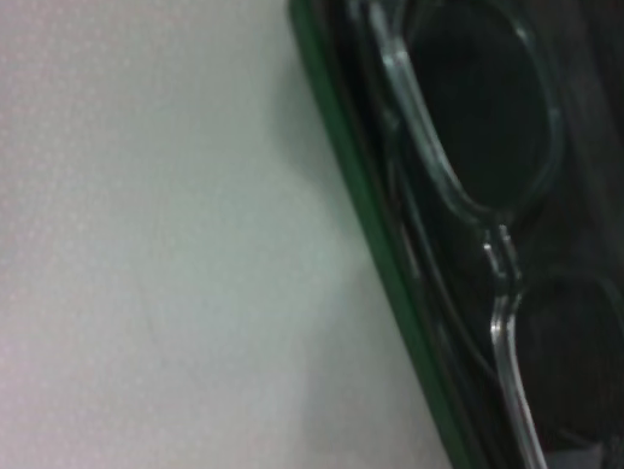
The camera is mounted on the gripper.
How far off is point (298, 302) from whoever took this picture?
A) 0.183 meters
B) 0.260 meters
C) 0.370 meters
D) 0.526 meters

A

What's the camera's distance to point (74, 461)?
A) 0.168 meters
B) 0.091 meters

A

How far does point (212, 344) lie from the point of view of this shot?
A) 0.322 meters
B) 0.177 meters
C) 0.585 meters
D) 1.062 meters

B

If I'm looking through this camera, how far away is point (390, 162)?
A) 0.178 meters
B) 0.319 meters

A

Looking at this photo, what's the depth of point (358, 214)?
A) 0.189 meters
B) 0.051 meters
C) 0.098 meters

A

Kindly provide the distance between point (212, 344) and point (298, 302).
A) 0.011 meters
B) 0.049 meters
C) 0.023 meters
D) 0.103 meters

C

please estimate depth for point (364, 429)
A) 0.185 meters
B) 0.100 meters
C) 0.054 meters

A

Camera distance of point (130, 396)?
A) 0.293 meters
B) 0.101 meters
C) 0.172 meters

C

